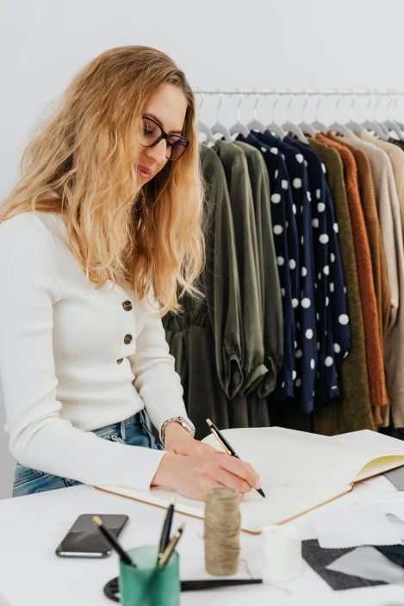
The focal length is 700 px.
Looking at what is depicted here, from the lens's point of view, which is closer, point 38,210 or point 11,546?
point 11,546

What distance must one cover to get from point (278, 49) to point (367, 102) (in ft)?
1.39

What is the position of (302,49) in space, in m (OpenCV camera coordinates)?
(0.36, -0.90, 2.46)

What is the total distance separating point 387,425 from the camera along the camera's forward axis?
7.09ft

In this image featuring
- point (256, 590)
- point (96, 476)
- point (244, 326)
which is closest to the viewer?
point (256, 590)

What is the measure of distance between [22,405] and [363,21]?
207cm

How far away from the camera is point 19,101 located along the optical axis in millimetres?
1972

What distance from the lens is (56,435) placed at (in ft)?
3.69

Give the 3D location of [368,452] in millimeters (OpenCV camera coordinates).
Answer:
(286, 257, 1202)

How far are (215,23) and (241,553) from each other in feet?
6.17

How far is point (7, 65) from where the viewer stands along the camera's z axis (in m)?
1.94

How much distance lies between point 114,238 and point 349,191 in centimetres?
100

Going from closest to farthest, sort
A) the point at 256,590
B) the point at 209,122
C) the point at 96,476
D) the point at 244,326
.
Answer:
1. the point at 256,590
2. the point at 96,476
3. the point at 244,326
4. the point at 209,122

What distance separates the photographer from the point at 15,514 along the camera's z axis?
3.34 feet

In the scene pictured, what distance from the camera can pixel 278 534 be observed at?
0.82 meters

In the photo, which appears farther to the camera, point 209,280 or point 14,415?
point 209,280

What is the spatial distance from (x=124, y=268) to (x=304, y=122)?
1146 mm

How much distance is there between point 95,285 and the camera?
130cm

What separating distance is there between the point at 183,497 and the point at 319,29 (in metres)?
1.97

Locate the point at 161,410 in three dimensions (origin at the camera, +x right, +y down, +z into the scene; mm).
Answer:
(-83, 221, 1436)

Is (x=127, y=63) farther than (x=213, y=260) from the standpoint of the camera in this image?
No

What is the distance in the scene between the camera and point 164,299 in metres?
1.53

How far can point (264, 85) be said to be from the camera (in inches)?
94.9
